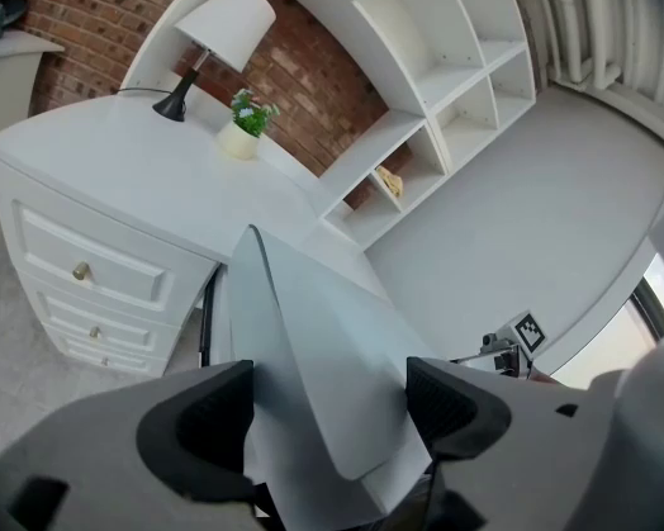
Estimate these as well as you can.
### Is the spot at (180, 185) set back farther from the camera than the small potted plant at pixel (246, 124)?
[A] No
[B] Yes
A

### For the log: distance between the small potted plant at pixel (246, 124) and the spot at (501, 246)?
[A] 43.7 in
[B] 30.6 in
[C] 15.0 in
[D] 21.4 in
A

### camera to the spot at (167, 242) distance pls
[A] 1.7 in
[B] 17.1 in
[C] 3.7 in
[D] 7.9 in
D

